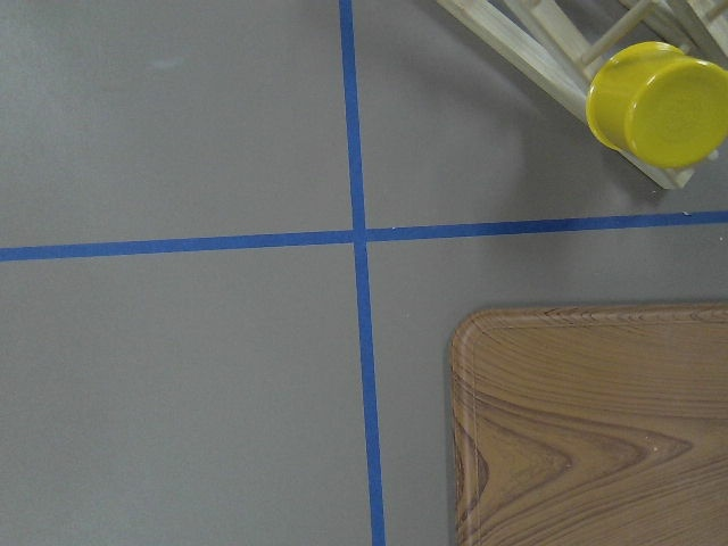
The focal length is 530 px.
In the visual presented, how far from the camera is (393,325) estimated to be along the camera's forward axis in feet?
1.350

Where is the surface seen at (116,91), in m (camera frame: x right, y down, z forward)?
(-0.190, -0.141, 0.406)

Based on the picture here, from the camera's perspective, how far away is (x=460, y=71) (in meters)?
0.422

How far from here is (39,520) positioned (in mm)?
392

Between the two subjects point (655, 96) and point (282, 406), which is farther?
point (282, 406)

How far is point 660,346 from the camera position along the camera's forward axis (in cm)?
40.6

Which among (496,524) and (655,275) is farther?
(655,275)

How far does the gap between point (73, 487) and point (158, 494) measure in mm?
63

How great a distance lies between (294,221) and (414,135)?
0.383ft

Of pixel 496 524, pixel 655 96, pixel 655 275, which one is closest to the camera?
pixel 655 96

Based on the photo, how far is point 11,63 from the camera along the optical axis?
40.2 cm

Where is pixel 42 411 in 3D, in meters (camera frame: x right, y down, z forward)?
(-0.241, 0.102, 0.395)

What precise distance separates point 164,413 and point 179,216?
150 millimetres

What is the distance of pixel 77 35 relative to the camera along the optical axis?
15.97 inches

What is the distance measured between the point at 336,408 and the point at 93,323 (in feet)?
0.639

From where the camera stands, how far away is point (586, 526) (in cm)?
39.8

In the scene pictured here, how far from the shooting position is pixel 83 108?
404 mm

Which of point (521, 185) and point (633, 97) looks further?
point (521, 185)

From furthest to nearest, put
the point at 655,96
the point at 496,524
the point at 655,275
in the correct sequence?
1. the point at 655,275
2. the point at 496,524
3. the point at 655,96

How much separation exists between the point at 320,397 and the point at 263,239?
130mm

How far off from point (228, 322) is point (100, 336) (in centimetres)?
9.6

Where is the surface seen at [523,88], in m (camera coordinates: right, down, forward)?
(0.128, -0.150, 0.424)

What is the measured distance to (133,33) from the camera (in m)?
0.408
